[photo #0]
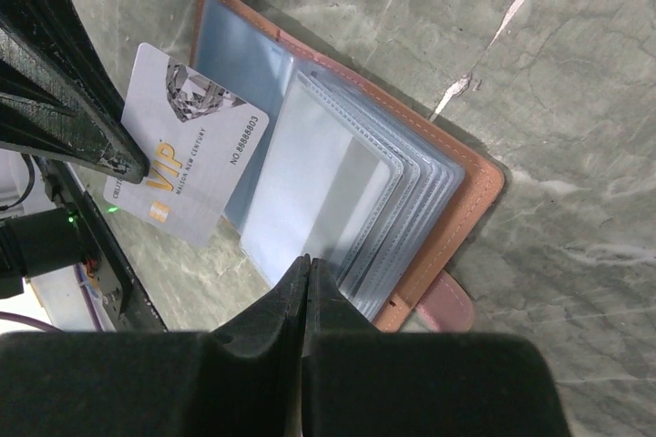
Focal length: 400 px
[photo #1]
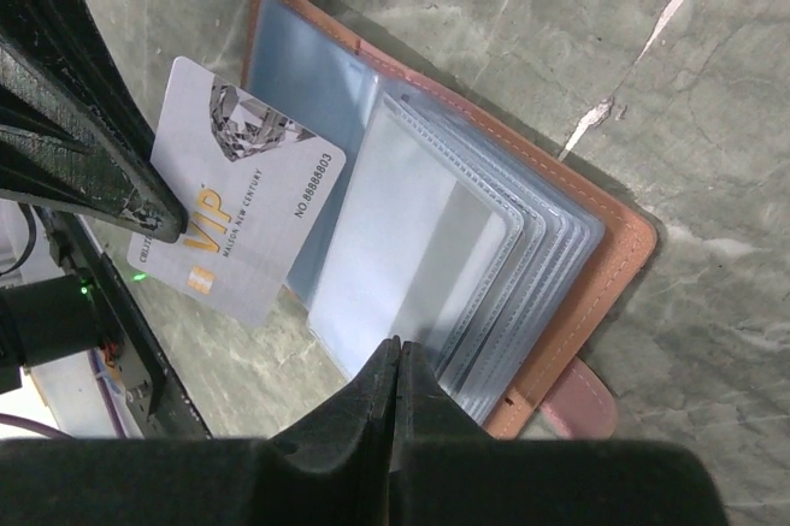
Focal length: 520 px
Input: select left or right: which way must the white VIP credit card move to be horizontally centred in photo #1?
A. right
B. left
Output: A.
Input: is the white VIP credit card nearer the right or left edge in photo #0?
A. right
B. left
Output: B.
